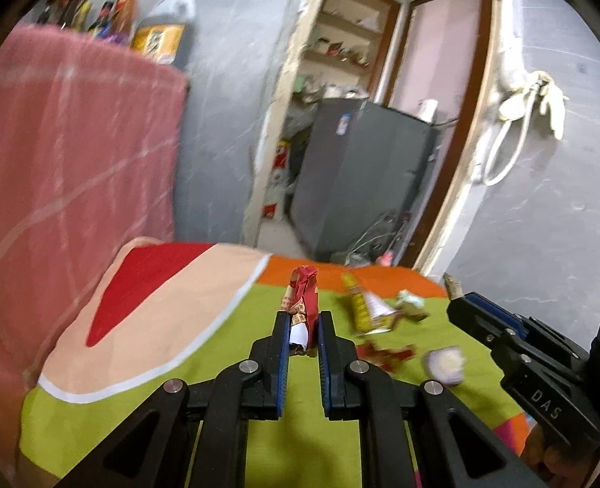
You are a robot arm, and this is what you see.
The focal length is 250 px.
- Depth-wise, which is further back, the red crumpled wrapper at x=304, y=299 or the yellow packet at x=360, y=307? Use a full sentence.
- Comparing the red crumpled wrapper at x=304, y=299 with the yellow packet at x=360, y=307, the object at greater depth is the yellow packet.
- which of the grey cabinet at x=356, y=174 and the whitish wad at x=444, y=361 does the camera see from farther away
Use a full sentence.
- Of the grey cabinet at x=356, y=174 and the whitish wad at x=444, y=361, the one sitting further away is the grey cabinet.
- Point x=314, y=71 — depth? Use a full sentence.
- Measured from the camera, point x=314, y=71 is 154.4 cm away.
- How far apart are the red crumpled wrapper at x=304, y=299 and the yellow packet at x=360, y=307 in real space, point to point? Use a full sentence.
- A straight line from the red crumpled wrapper at x=304, y=299 to the yellow packet at x=360, y=307 would be 13.8 cm long.
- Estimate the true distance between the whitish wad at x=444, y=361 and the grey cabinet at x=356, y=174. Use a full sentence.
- The straight-line distance between the whitish wad at x=444, y=361 and the grey cabinet at x=356, y=174 is 96.1 cm.
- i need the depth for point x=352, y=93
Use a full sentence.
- The camera is separated from point x=352, y=93 by 164.7 cm.
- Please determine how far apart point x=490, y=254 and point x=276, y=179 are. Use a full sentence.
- The segment joining point x=490, y=254 and point x=276, y=179 has a length of 126.1 cm.
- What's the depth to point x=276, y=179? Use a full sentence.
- The distance from the camera to point x=276, y=179 is 152.6 cm.
